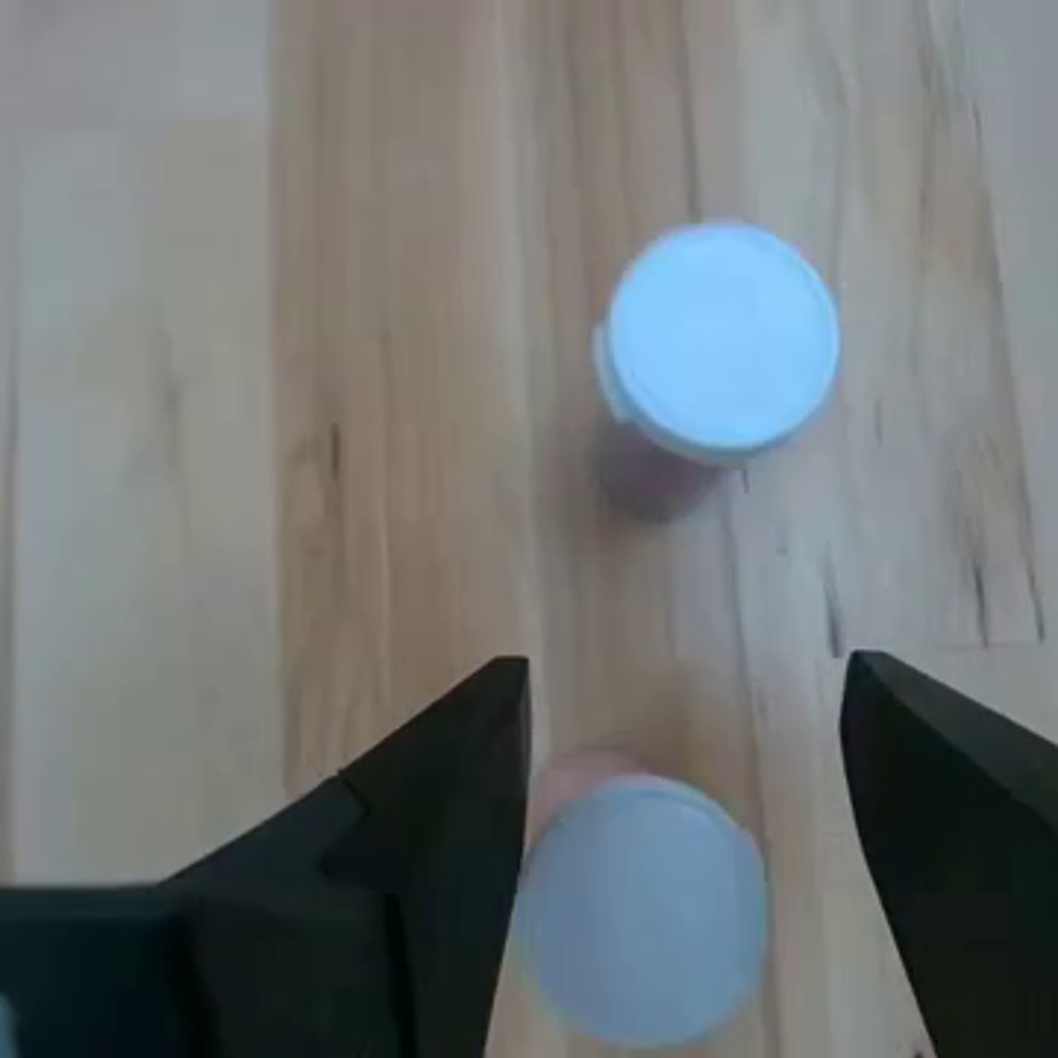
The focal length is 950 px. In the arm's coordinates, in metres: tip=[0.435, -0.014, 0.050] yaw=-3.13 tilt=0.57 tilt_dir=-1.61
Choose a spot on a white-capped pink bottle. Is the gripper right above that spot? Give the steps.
White-capped pink bottle: at (642, 900)
Spot straight below the gripper: (651, 710)
Gap right in the image ≈ -0.006 m
Gap up in the image ≈ -0.021 m
Image right, in the arm's axes = (cos(yaw), sin(yaw)) = (cos(-3.13), sin(-3.13)) = (-1.000, -0.012)
Image up, in the arm's axes = (-sin(yaw), cos(yaw)) = (0.012, -1.000)
Move = gap right × image right + gap up × image up = -0.006 × (-1.000, -0.012) + (-0.021) × (0.012, -1.000) = (0.006, 0.021) m
Goal = tip + move = (0.435, -0.014) + (0.006, 0.021) = (0.441, 0.007) m
Length of the move = √(0.006² + 0.021²) = 0.022 m
Lined up (within 0.02 m)? 0.022 ≥ 0.02, so no
